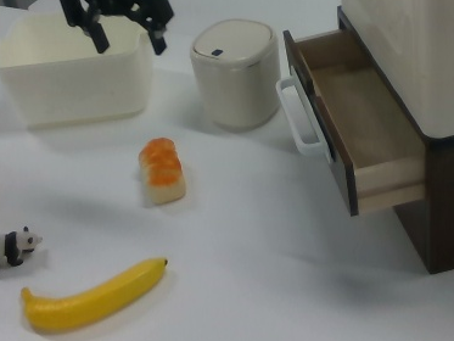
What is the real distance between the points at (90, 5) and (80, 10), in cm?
5.7
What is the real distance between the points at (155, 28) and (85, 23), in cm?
10.2
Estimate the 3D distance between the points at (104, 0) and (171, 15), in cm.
8.6
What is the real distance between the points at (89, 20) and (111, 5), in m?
0.051
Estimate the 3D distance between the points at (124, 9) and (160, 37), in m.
0.057
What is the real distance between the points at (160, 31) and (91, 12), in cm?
9.0
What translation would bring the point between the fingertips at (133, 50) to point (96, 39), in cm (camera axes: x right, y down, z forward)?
-4.8, -1.4, -0.1
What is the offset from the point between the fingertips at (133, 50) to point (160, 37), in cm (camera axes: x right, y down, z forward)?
4.1, -1.5, -4.4
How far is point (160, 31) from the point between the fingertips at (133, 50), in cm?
6.5
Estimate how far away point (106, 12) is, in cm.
93.5
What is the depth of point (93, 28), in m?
0.970
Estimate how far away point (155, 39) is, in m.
0.935
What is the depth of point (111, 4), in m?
0.910
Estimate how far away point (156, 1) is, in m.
0.896
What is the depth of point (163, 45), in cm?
94.1
